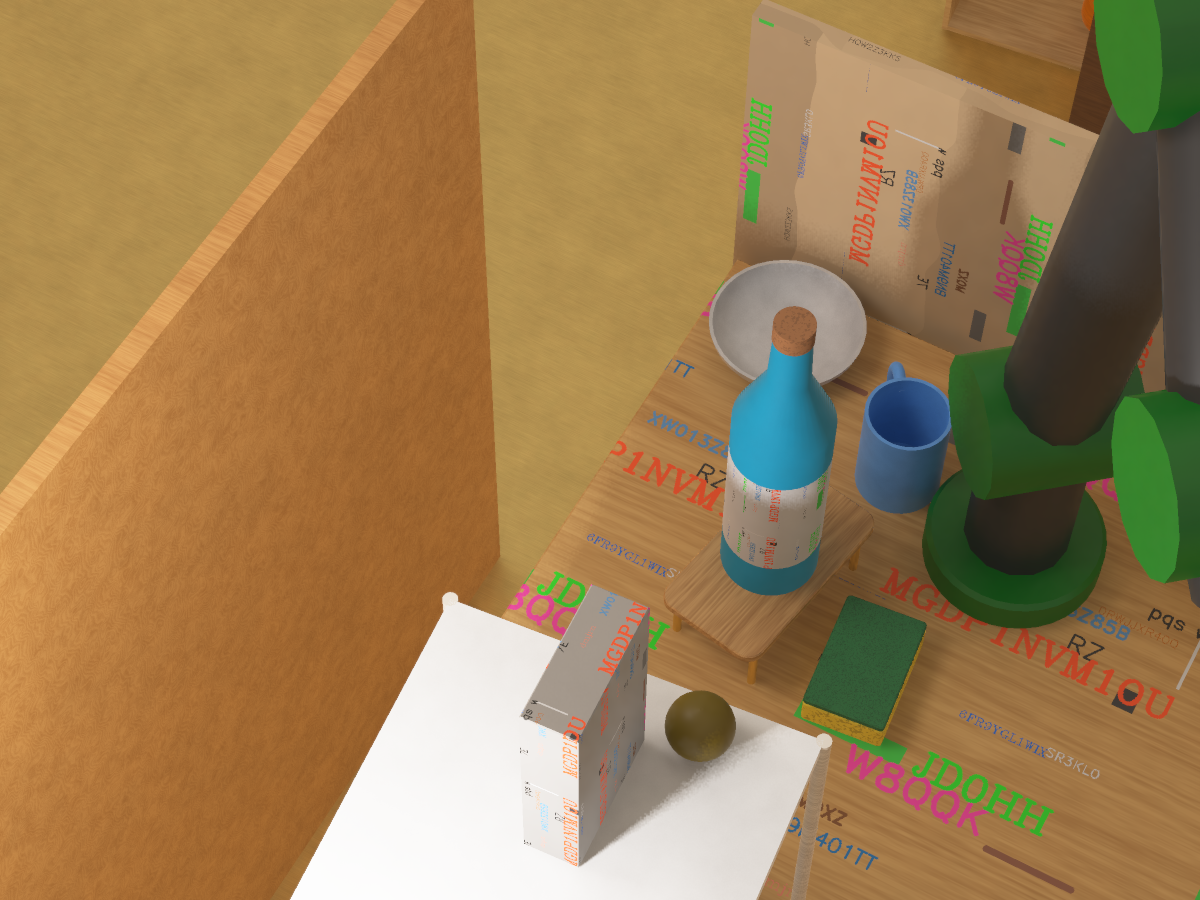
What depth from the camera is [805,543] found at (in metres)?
2.007

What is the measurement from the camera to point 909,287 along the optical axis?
7.363 ft

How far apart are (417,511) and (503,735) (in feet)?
3.118

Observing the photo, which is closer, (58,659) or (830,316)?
(58,659)

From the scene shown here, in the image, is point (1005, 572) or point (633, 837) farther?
point (1005, 572)

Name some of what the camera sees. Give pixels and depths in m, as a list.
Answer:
- ball [700, 726]: 1.688 m
- sponge [863, 670]: 2.055 m

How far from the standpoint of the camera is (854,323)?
224.7 cm

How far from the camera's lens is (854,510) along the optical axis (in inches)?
82.68

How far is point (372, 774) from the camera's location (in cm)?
171.6

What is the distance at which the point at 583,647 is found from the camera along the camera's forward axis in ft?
5.157

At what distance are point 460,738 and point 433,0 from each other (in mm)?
701

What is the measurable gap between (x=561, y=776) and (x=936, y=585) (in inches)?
24.38

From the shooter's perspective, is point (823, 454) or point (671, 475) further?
point (671, 475)

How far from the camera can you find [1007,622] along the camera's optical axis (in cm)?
210.1

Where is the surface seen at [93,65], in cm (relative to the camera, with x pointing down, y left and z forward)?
(-48.4, 63.7, 338.2)

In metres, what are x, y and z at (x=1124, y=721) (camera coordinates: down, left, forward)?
(0.209, -0.403, 2.068)

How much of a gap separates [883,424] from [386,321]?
47.0 centimetres

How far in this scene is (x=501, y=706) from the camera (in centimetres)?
174.3
